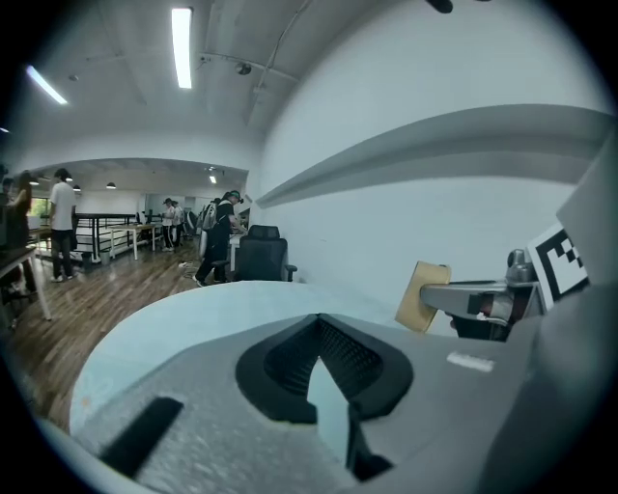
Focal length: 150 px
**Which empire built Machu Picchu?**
The Inca Empire

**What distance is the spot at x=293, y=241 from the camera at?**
1.51 m

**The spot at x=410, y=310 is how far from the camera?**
0.18 m

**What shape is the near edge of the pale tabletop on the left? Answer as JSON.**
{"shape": "curved"}

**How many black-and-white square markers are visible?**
There is one black-and-white square marker visible.

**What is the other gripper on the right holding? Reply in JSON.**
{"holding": "tan rectangular block"}

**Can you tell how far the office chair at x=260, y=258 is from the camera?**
1.47 m

